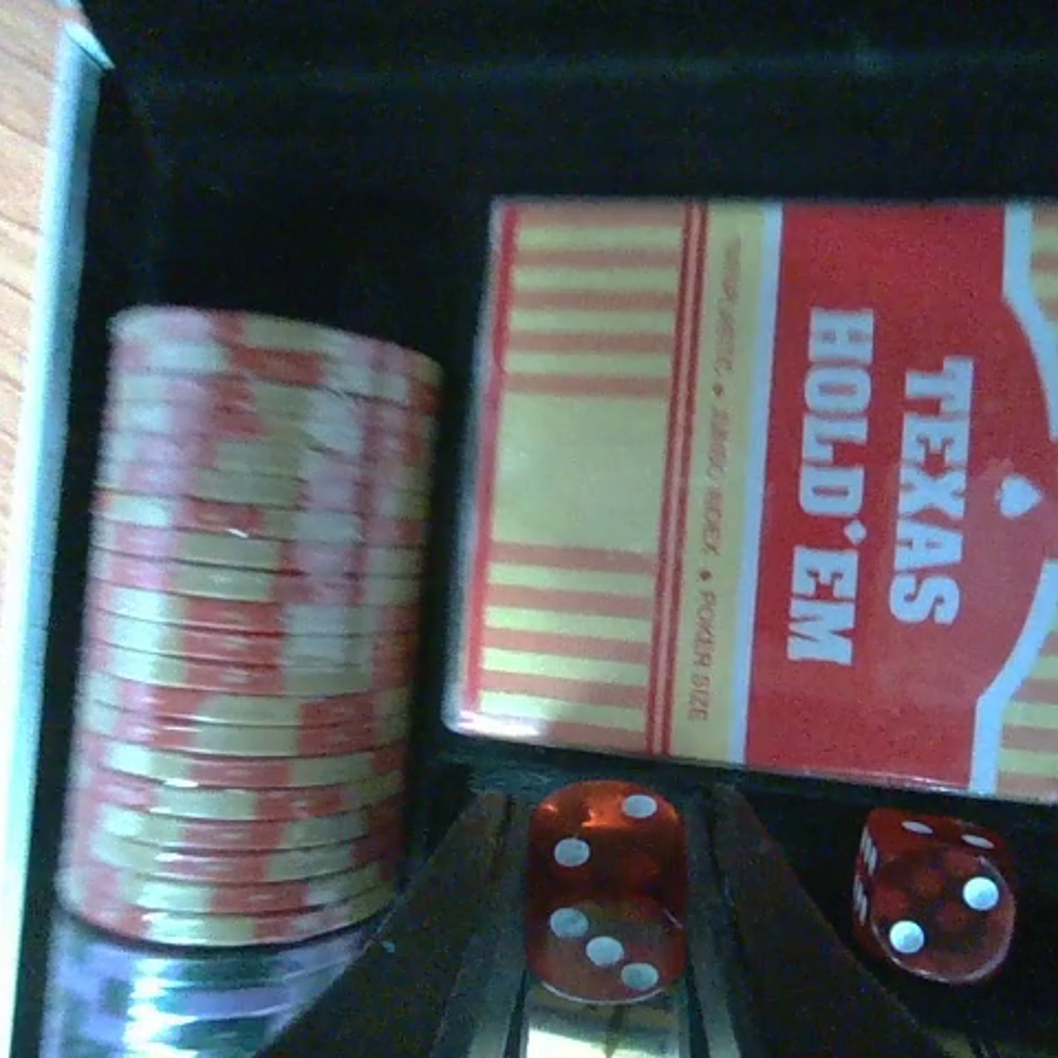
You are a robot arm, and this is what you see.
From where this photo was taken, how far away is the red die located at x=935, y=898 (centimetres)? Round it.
10 cm

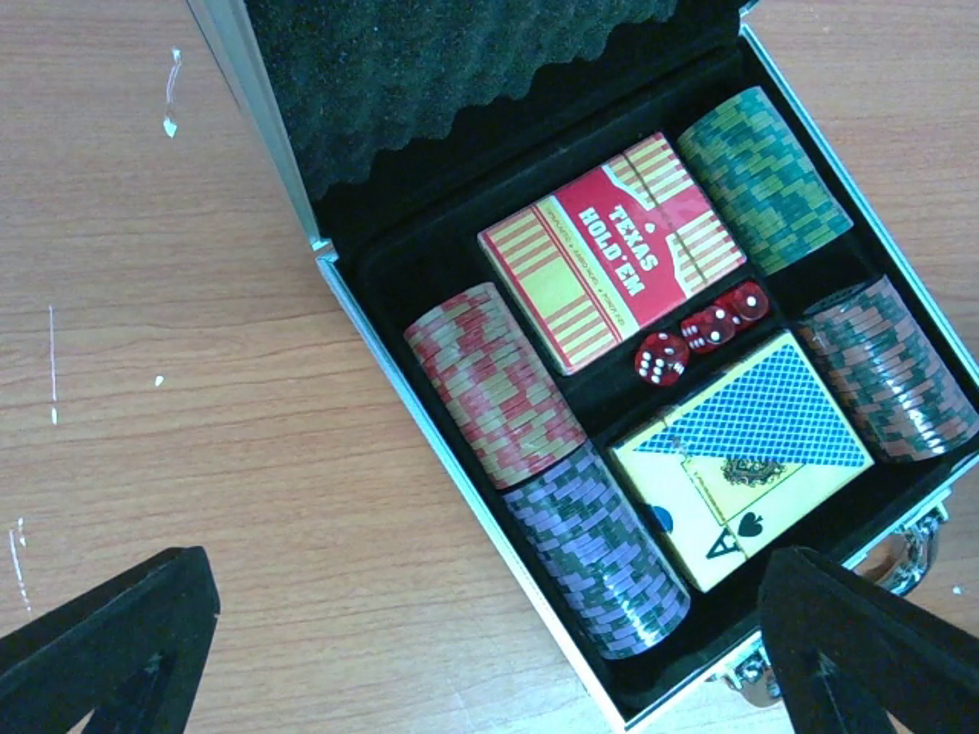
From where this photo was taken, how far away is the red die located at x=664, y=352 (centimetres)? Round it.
24 cm

